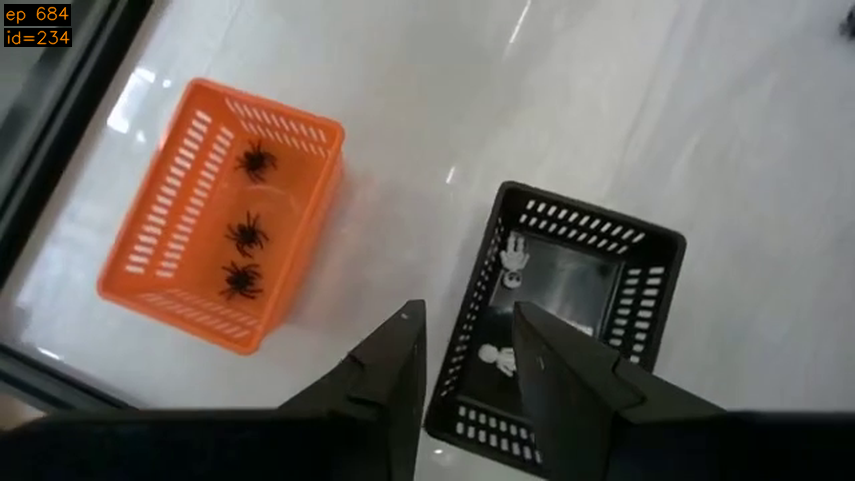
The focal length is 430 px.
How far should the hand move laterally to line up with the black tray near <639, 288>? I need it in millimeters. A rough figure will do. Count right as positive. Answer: 119
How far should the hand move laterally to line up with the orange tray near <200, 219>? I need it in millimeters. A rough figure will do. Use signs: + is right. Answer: -180
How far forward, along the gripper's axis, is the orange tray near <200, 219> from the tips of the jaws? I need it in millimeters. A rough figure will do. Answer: 206
